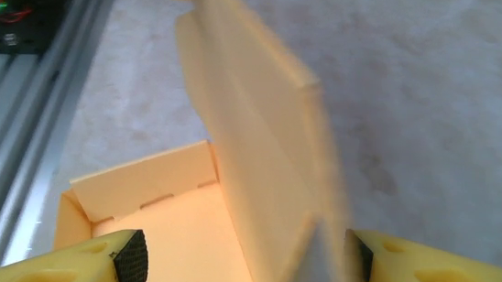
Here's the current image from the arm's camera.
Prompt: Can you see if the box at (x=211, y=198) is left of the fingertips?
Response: Yes

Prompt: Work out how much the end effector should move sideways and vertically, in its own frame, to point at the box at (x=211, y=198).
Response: Left 0.026 meters, then down 0.109 meters

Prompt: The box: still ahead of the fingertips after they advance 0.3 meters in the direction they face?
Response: No

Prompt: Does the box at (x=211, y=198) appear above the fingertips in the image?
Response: Yes

